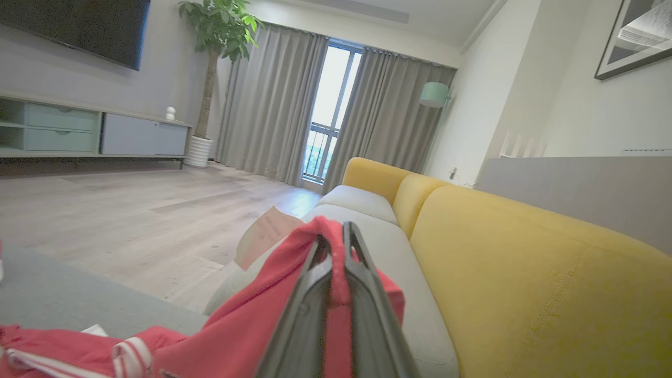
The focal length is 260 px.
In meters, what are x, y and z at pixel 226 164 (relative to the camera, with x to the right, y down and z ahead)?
(-1.625, -0.680, 3.817)

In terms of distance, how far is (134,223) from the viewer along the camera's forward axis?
1.385 meters

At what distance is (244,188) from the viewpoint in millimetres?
2792

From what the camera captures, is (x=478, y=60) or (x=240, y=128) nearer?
(x=478, y=60)

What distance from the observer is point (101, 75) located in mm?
2034

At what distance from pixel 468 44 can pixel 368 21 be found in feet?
4.065

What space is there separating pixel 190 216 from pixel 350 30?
3021 millimetres

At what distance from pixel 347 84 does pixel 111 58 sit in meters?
2.578

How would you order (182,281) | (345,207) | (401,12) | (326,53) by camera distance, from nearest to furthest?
(182,281) → (345,207) → (401,12) → (326,53)

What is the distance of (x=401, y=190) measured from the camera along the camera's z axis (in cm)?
235.8

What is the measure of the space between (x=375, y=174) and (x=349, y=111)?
4.168 ft

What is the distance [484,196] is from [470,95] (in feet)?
5.977

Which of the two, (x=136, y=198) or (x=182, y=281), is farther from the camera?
(x=136, y=198)

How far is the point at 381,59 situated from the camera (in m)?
3.328

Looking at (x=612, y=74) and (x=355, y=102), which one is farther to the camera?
(x=355, y=102)

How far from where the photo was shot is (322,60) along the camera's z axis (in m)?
3.431

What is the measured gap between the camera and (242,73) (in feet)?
11.742

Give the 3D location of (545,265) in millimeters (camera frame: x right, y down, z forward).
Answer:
(376, 101, 455)

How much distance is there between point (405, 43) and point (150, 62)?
9.286ft

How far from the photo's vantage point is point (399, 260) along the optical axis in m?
0.938

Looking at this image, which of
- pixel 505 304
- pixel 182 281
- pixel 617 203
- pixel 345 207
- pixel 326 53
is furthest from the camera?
pixel 326 53

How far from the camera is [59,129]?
158.6 cm

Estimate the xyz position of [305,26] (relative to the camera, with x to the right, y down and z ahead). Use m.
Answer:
(-0.402, -2.380, 3.306)
